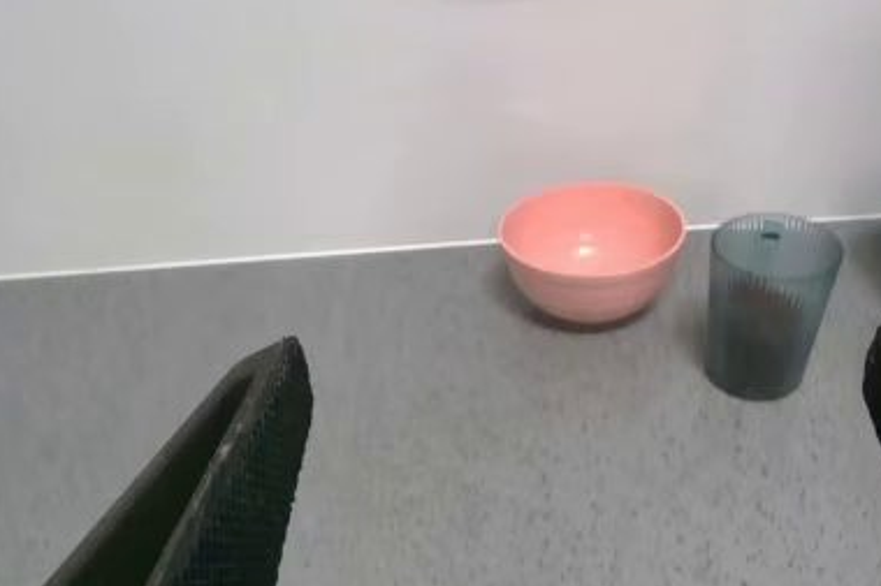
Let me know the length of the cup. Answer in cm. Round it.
13 cm
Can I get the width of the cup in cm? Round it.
7 cm
